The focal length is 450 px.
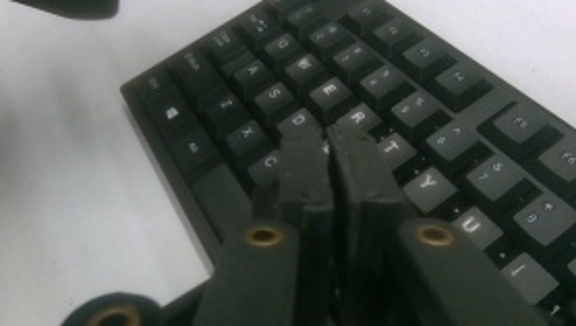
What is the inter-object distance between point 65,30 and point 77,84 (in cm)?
5.7

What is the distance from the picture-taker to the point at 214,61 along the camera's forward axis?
21.2 centimetres

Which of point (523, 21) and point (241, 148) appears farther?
point (523, 21)

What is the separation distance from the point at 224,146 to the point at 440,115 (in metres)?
0.084

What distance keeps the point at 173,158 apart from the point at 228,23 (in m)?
0.081

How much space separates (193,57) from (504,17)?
152 millimetres

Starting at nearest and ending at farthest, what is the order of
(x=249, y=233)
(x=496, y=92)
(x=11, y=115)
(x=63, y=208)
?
(x=249, y=233)
(x=496, y=92)
(x=63, y=208)
(x=11, y=115)

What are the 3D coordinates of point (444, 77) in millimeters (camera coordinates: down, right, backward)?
(-33, 60, -172)

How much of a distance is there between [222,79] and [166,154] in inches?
1.70

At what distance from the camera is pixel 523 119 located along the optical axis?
156 millimetres

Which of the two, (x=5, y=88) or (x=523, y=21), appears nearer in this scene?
(x=523, y=21)

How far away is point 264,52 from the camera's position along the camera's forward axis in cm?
20.5

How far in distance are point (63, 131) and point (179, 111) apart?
0.076 m

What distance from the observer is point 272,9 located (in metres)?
0.220

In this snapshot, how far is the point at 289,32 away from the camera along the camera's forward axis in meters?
0.213

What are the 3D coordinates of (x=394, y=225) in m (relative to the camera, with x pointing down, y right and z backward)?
(0.010, 0.017, -0.075)

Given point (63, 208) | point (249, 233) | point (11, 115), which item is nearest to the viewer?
point (249, 233)

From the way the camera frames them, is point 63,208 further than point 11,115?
No

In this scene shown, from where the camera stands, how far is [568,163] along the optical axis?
14.4 cm

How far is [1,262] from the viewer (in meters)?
0.194

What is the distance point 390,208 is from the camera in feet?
0.244

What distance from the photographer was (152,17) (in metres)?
0.268

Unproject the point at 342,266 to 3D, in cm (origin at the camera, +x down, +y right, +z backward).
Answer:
(1.8, 1.0, -8.0)
